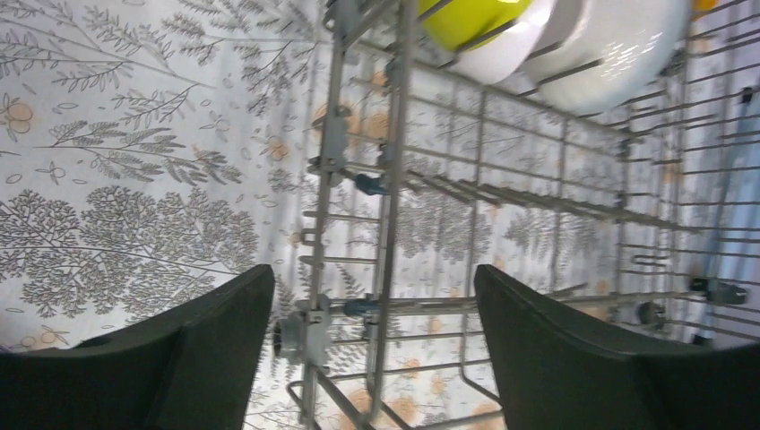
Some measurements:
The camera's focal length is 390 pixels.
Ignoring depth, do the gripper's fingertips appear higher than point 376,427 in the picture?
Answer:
yes
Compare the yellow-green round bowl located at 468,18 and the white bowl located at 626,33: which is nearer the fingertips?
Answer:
yellow-green round bowl
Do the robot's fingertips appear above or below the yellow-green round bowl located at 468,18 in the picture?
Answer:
below
